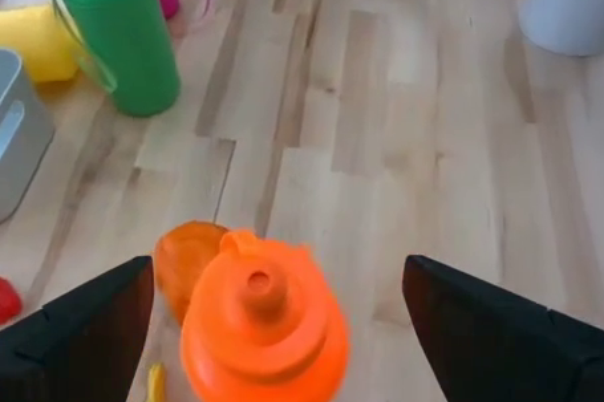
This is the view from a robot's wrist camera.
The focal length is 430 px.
fingertips to the yellow bottle at (24, 31) along approach axis = 331 mm
TCP line-up move for the yellow bottle at (24, 31) = 215 mm to the left, then 65 mm up
